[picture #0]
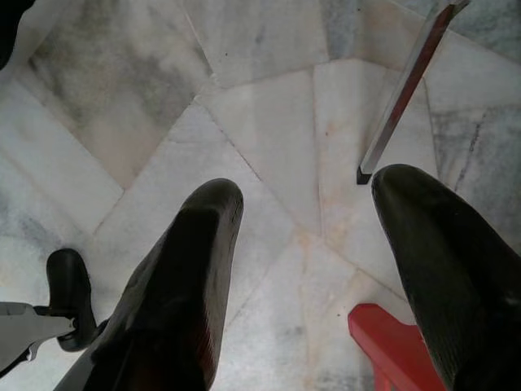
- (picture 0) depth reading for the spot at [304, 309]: 649 millimetres.
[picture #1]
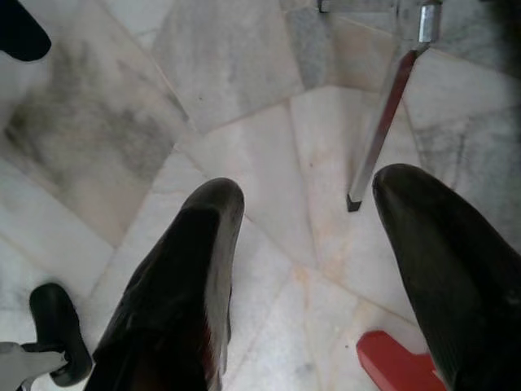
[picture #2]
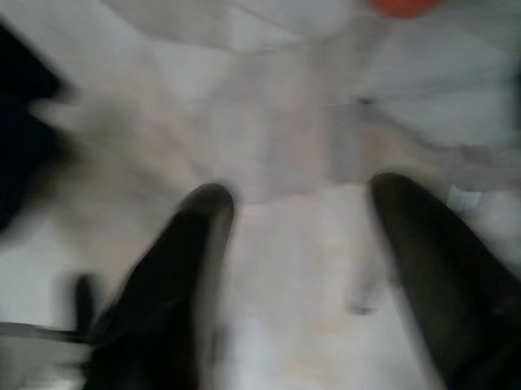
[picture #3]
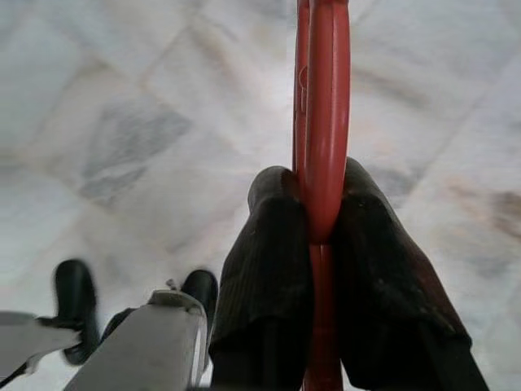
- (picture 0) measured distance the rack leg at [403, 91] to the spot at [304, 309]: 431 millimetres.
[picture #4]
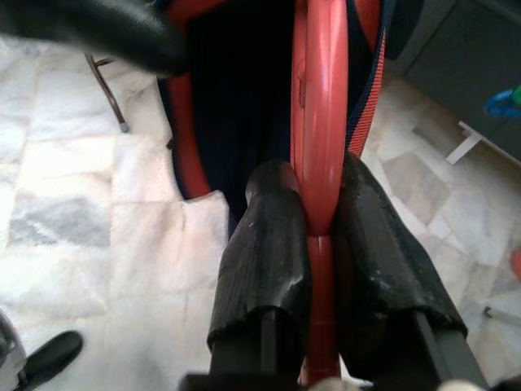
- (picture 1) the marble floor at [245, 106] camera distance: 645 millimetres.
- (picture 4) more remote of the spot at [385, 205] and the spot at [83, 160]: The spot at [83, 160].
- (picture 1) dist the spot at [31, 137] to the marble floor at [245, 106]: 417 millimetres.
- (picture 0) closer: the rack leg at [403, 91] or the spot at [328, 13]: The rack leg at [403, 91].
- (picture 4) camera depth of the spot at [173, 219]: 961 millimetres.
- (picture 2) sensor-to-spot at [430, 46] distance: 823 millimetres.
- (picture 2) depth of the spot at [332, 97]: 780 millimetres.
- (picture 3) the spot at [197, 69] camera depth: 674 millimetres.
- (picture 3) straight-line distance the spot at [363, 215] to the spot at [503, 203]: 812 millimetres.
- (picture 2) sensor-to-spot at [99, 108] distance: 790 millimetres.
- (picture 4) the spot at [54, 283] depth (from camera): 798 millimetres.
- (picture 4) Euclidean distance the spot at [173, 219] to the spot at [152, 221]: 59 millimetres.
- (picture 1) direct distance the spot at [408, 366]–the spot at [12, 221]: 753 millimetres.
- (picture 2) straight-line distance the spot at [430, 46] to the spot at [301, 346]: 774 millimetres.
